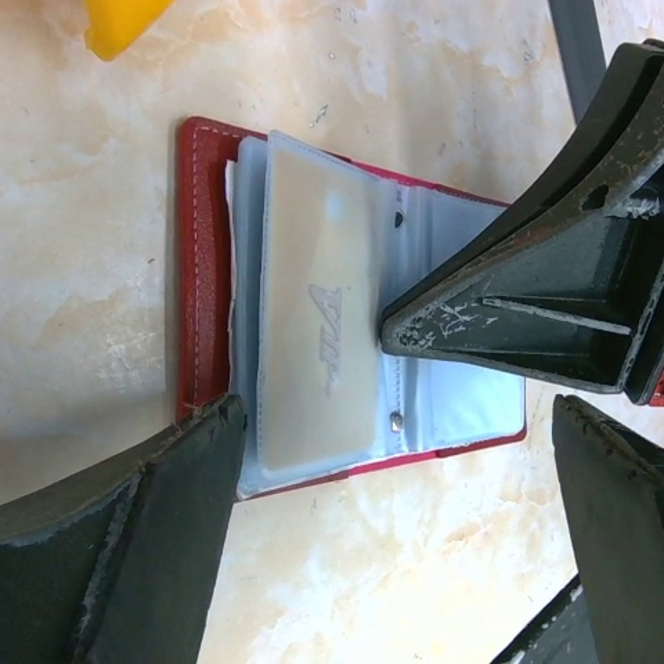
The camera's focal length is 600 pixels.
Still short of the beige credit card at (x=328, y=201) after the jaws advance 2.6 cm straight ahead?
yep
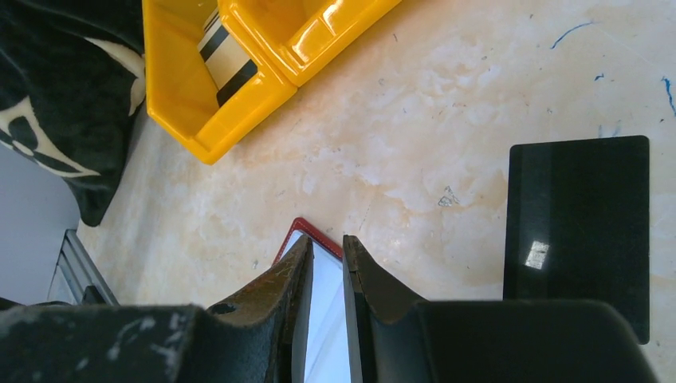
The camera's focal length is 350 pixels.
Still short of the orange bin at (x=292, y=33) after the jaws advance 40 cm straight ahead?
nope
